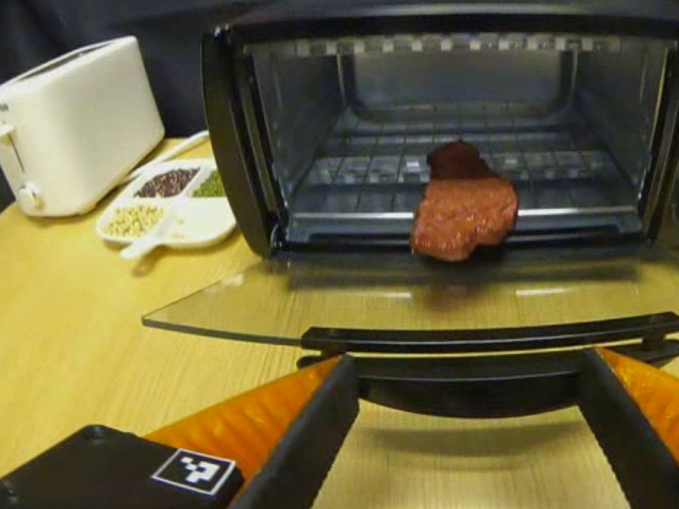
Find the distance between the point at (328, 398) and the point at (286, 22). I need it in cm. Number only.
18.9

Depth to the point at (228, 389), please. I need it in cm. Number only.
25.7

Let me know the depth of the point at (286, 22). I need it in cm. Number only.
20.2

How much distance separates the camera from the point at (116, 163)? I need it in cm. Number only.
46.2

